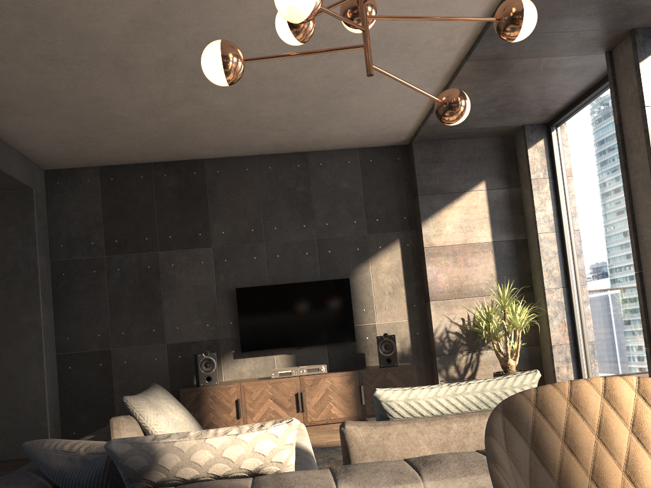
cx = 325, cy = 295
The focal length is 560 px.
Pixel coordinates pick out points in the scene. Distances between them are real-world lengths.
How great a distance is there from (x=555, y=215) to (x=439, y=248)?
1.27m

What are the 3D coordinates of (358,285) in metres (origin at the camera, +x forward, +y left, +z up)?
(6.36, -0.38, 0.11)

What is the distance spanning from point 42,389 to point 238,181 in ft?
9.89

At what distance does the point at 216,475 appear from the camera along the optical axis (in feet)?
4.99

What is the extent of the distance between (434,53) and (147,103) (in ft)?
7.91

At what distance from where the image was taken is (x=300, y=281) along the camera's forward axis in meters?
6.31

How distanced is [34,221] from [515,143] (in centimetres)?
532

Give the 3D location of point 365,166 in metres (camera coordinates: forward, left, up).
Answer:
(6.47, -0.47, 1.48)

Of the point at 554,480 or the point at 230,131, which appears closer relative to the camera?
the point at 554,480

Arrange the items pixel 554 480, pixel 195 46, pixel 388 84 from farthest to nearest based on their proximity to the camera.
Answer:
pixel 388 84 > pixel 195 46 > pixel 554 480

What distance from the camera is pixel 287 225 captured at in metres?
6.35

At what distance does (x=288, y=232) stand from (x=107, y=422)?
2.86 m

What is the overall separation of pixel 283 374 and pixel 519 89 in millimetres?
3529

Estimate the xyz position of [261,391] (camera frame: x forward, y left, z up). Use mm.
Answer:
(5671, 645, -967)

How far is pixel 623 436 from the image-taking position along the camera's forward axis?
93 cm

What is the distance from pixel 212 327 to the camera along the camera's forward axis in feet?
20.3

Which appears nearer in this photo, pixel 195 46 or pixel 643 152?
pixel 195 46

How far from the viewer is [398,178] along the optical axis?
6.49 metres

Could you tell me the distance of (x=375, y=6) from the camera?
2.81 metres

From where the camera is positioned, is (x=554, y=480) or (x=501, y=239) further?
(x=501, y=239)

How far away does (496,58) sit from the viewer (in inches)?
176

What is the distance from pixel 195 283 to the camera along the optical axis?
20.4 feet

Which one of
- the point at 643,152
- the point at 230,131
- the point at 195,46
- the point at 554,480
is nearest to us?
the point at 554,480
